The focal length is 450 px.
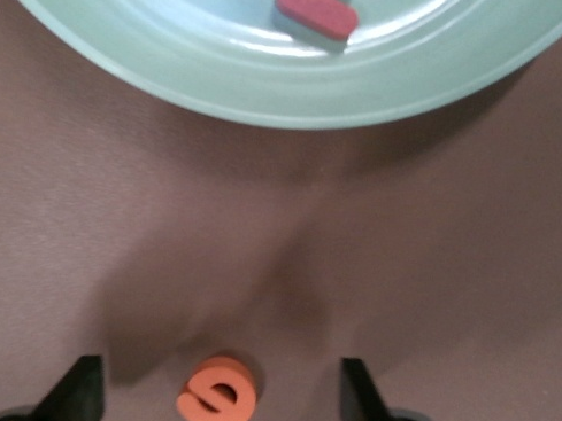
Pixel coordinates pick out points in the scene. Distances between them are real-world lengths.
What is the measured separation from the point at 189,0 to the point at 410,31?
6.6 centimetres

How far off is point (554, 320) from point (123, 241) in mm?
152

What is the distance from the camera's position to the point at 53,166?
0.141m

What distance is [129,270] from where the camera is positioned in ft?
0.485

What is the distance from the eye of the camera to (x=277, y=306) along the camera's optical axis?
6.05 inches

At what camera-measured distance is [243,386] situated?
0.501 ft

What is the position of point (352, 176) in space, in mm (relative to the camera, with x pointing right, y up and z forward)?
(23, 11, 147)

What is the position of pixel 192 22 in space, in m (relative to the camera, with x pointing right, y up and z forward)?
(-0.026, 0.054, 0.126)

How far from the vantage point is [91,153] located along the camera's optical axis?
0.141m

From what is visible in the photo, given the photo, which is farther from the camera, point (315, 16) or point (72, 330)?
point (72, 330)

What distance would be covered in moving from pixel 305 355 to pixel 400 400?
0.039 m

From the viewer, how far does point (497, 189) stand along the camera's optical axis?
0.152m

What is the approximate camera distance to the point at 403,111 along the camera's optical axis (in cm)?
11.8

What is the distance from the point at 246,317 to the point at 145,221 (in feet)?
0.156

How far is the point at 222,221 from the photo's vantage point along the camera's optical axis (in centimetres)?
14.7

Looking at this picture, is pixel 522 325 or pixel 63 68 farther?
pixel 522 325

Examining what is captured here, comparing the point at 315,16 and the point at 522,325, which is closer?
the point at 315,16

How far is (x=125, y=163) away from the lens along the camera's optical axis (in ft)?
0.465

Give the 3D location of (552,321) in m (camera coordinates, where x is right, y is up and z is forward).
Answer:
(0.095, -0.039, 0.161)

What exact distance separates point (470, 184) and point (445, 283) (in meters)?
0.035

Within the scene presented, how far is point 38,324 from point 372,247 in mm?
118
